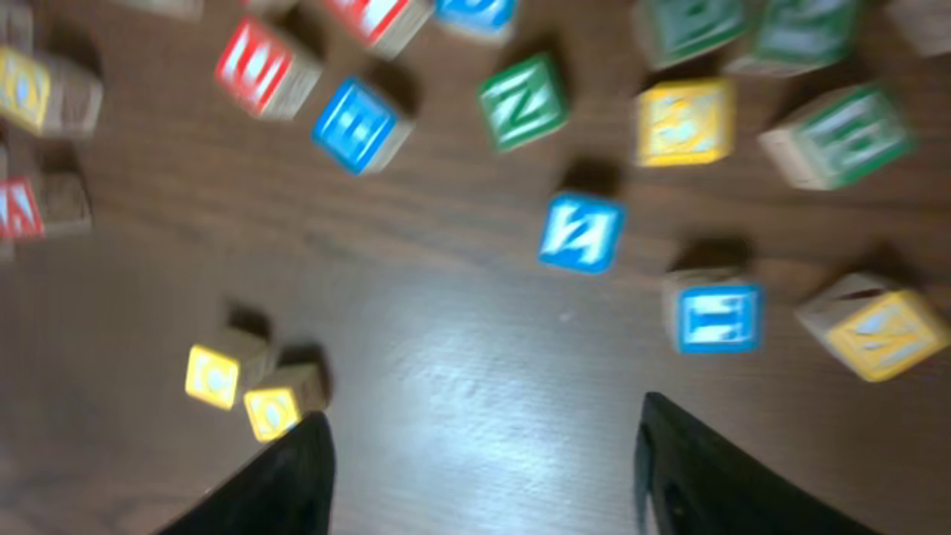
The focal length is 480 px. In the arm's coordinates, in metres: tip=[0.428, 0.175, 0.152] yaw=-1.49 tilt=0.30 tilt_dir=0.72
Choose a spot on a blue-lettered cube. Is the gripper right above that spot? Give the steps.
Blue-lettered cube: pixel (361, 131)
Where the gripper would land: (528, 275)
Offset right in the image: about -0.074 m
Offset up in the image: about 0.070 m
Image right, in the arm's axes = (cos(yaw), sin(yaw)) = (cos(-1.49), sin(-1.49)) = (0.081, -0.997)
Image up, in the arm's axes = (-sin(yaw), cos(yaw)) = (0.997, 0.081)
Move = offset right * image right + offset up * image up = -0.074 * (0.081, -0.997) + 0.070 * (0.997, 0.081) = (0.064, 0.079) m
Target = tip + move = (0.428, 0.175) + (0.064, 0.079) = (0.492, 0.254) m
Distance to move = sqrt(0.064^2 + 0.079^2) = 0.102 m
Lined up (within 0.02 m)? 0.102 >= 0.02, so no
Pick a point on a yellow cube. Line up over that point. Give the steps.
Yellow cube: pixel (685, 133)
Where the gripper would land: (528, 275)
Offset right in the image: about 0.064 m
Offset up in the image: about 0.068 m
Image right, in the arm's axes = (cos(yaw), sin(yaw)) = (cos(-1.49), sin(-1.49)) = (0.081, -0.997)
Image up, in the arm's axes = (-sin(yaw), cos(yaw)) = (0.997, 0.081)
Move = offset right * image right + offset up * image up = 0.064 * (0.081, -0.997) + 0.068 * (0.997, 0.081) = (0.073, -0.058) m
Target = tip + move = (0.428, 0.175) + (0.073, -0.058) = (0.501, 0.117) m
Distance to move = sqrt(0.073^2 + (-0.058)^2) = 0.093 m
Already lined up (within 0.02 m)? 0.093 >= 0.02, so no
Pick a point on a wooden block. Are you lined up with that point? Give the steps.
Wooden block: pixel (286, 396)
Where the gripper would land: (528, 275)
Offset right in the image: about -0.126 m
Offset up in the image: about -0.065 m
Image right, in the arm's axes = (cos(yaw), sin(yaw)) = (cos(-1.49), sin(-1.49)) = (0.081, -0.997)
Image up, in the arm's axes = (-sin(yaw), cos(yaw)) = (0.997, 0.081)
Move = offset right * image right + offset up * image up = -0.126 * (0.081, -0.997) + (-0.065) * (0.997, 0.081) = (-0.075, 0.120) m
Target = tip + move = (0.428, 0.175) + (-0.075, 0.120) = (0.353, 0.295) m
Distance to move = sqrt((-0.075)^2 + 0.120^2) = 0.142 m
Lined up (within 0.02 m)? 0.142 >= 0.02, so no
